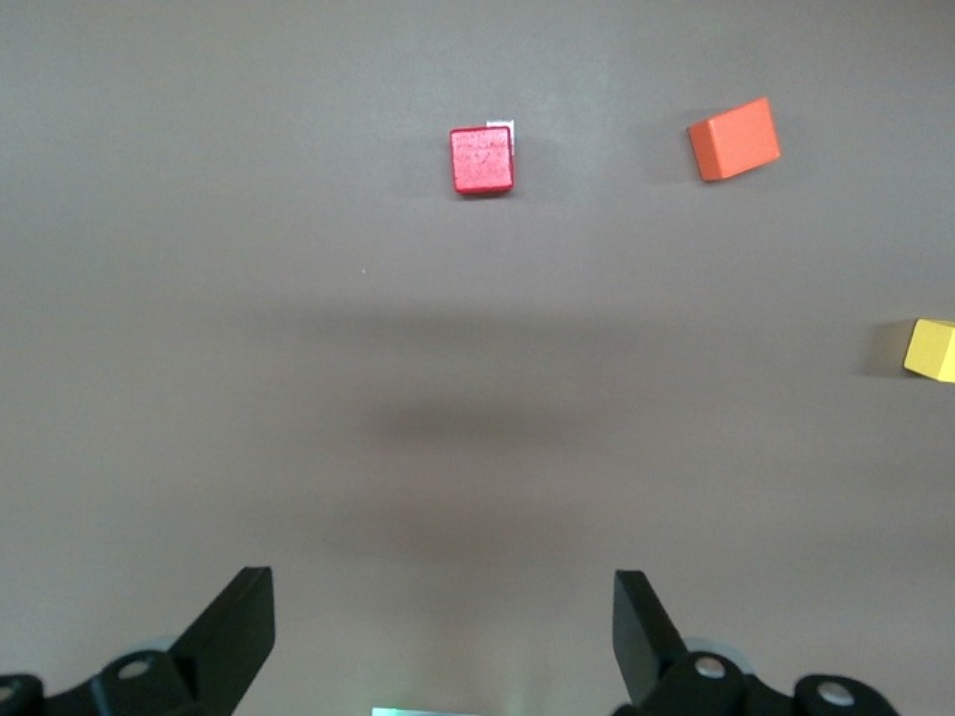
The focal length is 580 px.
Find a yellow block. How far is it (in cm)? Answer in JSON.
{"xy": [930, 357], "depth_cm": 53.9}
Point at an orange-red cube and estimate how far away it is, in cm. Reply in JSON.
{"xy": [734, 142], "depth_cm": 47.2}
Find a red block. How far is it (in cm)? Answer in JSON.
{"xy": [482, 157], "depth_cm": 47.4}
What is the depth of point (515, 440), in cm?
59.3
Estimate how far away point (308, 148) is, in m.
0.520
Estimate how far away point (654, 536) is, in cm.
62.1
